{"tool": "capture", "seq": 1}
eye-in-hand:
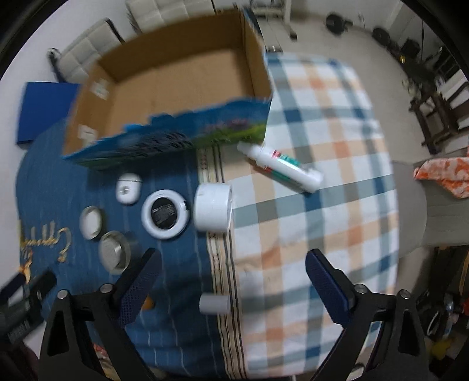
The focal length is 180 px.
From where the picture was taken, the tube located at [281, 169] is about 9 inches away.
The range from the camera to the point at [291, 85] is 11 inches.
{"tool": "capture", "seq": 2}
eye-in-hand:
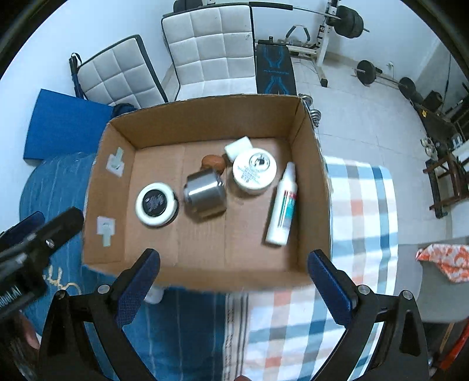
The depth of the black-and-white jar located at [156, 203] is 11 inches.
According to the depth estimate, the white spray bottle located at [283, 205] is 10 inches from the camera.
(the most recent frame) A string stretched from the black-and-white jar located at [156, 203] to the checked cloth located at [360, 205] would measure 14 inches.
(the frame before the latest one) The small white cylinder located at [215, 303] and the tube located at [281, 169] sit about 8 inches from each other.
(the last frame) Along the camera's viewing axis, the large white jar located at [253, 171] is 10 inches out.
